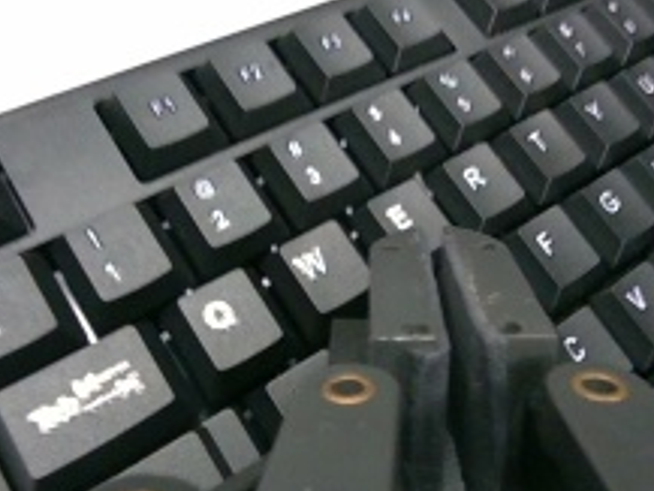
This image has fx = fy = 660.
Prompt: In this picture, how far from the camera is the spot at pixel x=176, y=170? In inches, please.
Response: 4.8 in

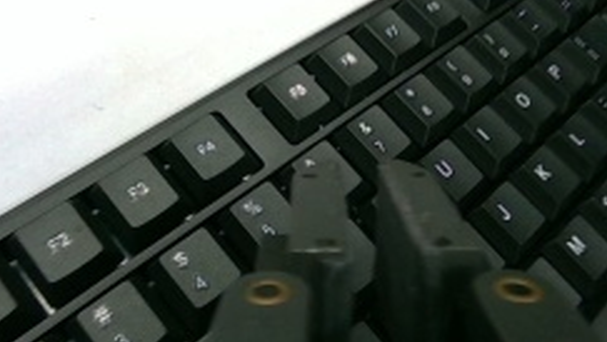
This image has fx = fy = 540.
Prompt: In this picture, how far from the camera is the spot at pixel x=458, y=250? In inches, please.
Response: 3.0 in

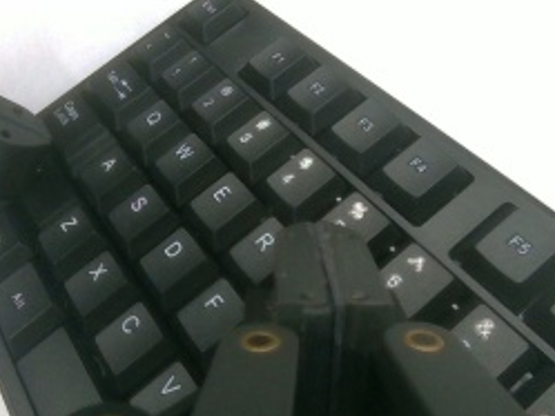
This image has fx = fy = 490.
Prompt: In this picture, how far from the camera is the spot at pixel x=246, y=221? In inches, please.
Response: 4.8 in

